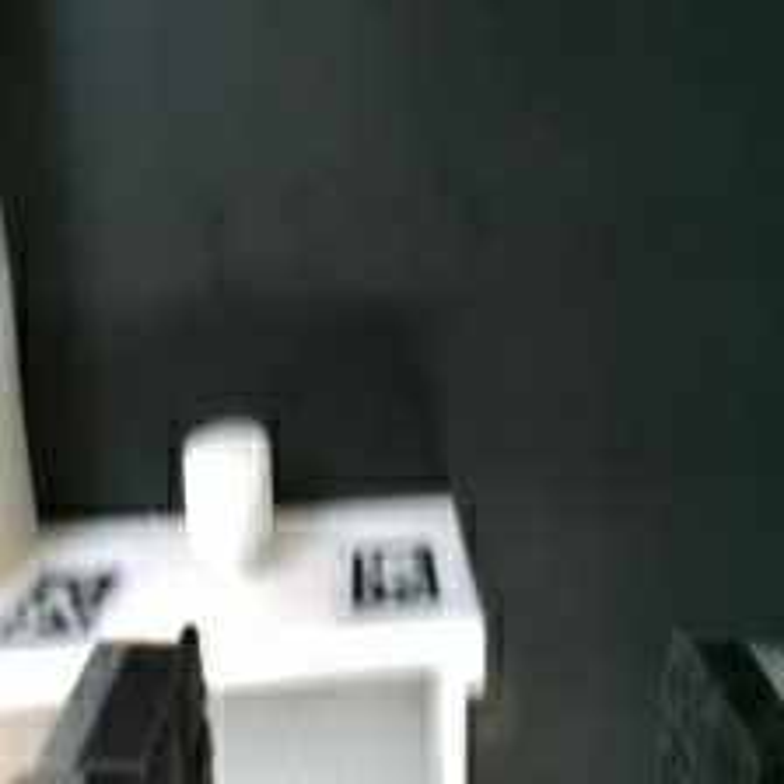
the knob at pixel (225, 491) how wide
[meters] I'd put it at 0.019 meters.
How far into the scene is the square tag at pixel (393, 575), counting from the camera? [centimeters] 12.9 centimeters from the camera.
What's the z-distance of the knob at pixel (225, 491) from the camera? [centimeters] About 12.3 centimeters.
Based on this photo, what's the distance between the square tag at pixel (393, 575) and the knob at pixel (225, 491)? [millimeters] 39 millimeters
